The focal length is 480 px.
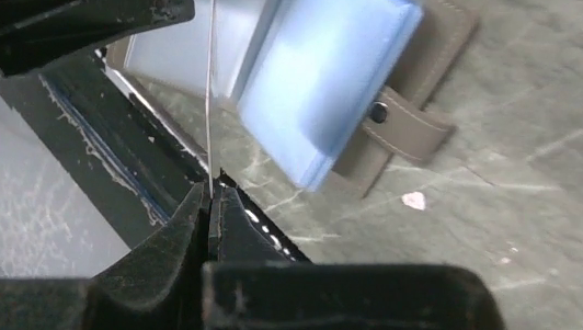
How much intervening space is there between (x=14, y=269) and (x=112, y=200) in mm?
244

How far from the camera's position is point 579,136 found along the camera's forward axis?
0.612 feet

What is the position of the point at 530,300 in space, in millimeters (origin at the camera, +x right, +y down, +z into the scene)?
(100, 57, 216)

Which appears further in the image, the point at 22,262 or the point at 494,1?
the point at 22,262

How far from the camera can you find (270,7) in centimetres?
21.9

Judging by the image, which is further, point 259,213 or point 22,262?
point 22,262

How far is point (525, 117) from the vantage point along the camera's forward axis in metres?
0.193

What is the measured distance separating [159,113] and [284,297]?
0.936 feet

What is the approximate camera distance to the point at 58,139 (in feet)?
1.202

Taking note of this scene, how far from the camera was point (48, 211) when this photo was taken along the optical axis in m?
0.416

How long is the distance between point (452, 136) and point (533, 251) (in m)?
0.056

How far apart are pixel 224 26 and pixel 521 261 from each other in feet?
0.555

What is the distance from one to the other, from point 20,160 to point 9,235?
115 mm

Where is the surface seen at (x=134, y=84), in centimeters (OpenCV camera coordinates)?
(-10.6, -5.4, 30.6)

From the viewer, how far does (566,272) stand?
8.09 inches

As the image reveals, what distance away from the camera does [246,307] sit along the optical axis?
0.032m

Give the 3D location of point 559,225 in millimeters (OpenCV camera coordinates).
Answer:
(104, 23, 201)

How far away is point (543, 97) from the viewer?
0.188m

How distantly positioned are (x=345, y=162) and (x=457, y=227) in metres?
0.058

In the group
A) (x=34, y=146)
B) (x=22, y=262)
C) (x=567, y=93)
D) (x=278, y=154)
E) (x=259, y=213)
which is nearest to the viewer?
(x=567, y=93)

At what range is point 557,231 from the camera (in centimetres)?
20.2

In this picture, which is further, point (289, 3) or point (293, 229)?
point (293, 229)

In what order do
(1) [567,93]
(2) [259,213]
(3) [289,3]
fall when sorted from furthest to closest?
(2) [259,213]
(3) [289,3]
(1) [567,93]
